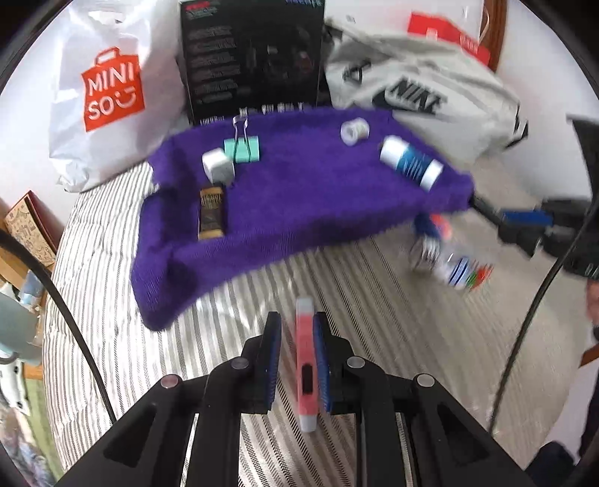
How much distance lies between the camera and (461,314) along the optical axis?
0.159 meters

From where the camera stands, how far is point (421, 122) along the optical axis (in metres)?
0.284

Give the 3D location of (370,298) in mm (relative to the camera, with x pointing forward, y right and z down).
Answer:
(169, 57, 29)

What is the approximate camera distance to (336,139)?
11.33 inches

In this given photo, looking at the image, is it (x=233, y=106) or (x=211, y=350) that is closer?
(x=211, y=350)

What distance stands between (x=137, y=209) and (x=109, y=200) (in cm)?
7.0

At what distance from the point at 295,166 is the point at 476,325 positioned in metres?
0.250

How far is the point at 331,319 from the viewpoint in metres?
0.159

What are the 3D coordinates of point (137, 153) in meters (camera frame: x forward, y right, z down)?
(0.242, -0.224, -0.150)

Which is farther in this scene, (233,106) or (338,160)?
(233,106)

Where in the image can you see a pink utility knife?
(305, 360)

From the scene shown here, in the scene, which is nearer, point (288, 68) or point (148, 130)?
point (148, 130)

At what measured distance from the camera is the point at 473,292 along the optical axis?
0.559ft

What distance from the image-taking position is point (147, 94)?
0.184 meters

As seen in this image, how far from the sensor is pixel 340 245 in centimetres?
19.4

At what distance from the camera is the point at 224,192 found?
0.219 m

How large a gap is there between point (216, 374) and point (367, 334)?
114 millimetres

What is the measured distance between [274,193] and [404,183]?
0.508ft
